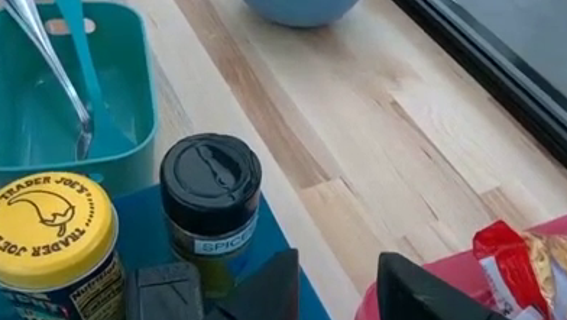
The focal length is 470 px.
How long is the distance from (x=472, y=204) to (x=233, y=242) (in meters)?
0.21

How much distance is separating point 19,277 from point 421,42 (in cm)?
42.5

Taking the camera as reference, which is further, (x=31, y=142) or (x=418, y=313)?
(x=31, y=142)

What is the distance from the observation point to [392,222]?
332mm

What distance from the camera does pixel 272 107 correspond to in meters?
0.39

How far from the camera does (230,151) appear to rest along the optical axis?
21.3 cm

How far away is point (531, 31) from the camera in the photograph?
2.24 meters

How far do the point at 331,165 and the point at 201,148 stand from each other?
16.6 cm

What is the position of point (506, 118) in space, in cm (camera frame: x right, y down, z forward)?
(20.2, -3.8, 42.2)

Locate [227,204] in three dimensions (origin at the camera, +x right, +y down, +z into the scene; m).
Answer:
(-0.023, 0.019, 0.197)

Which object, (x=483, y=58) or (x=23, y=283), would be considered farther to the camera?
(x=483, y=58)

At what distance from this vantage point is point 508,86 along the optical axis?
427 mm

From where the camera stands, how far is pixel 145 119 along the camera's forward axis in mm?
347

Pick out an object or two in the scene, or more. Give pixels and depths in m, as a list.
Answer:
- dark spice jar (209,188): 0.200 m
- yellow-lidded jar (44,241): 0.170 m

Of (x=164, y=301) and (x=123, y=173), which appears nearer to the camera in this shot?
(x=164, y=301)

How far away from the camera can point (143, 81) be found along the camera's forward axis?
357 millimetres

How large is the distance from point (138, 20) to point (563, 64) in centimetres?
222.6

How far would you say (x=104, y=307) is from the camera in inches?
7.53
